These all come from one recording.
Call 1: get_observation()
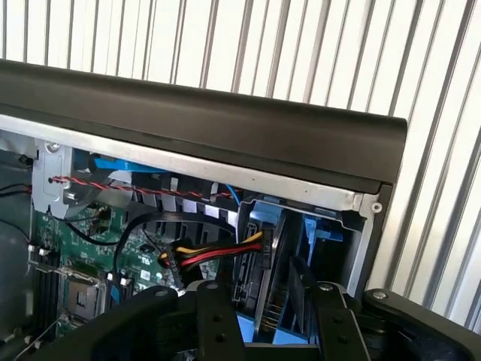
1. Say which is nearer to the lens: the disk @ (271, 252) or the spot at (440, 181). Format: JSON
{"result": "disk @ (271, 252)"}
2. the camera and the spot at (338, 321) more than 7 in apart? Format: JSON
{"result": false}
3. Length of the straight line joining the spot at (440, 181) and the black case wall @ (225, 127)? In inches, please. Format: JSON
{"result_in": 9.3}
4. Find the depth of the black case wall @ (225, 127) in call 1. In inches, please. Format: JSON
{"result_in": 6.1}
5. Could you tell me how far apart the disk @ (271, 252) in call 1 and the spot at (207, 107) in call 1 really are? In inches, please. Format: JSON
{"result_in": 3.5}
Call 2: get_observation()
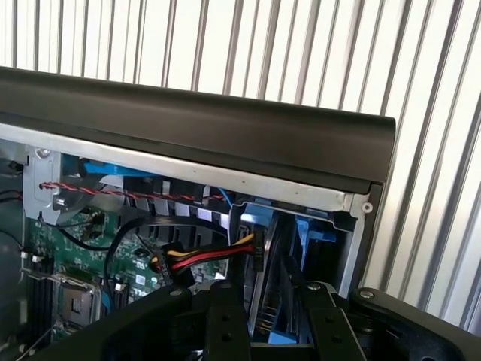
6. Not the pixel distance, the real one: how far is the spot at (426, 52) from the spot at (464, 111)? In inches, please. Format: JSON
{"result_in": 2.5}
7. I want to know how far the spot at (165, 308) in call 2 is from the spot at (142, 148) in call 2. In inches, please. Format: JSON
{"result_in": 4.0}
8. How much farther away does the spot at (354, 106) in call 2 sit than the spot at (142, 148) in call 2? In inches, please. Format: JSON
{"result_in": 4.8}
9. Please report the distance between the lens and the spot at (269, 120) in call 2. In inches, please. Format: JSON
{"result_in": 5.8}
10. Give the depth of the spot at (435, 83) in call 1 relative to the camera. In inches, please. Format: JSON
{"result_in": 10.6}
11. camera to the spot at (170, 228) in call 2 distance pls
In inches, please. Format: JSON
{"result_in": 10.1}
